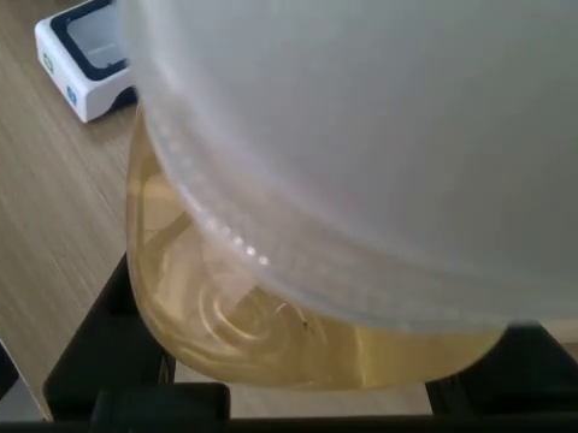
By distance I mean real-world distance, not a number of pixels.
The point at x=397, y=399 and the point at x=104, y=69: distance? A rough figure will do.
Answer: 422 mm
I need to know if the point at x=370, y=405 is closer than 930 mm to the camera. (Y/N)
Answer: Y
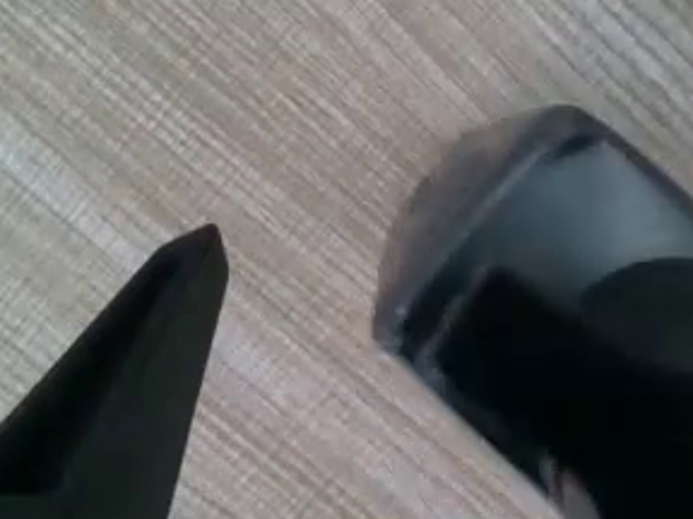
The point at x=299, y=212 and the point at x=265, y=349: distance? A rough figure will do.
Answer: 31 mm
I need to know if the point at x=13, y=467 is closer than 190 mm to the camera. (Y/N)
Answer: Y
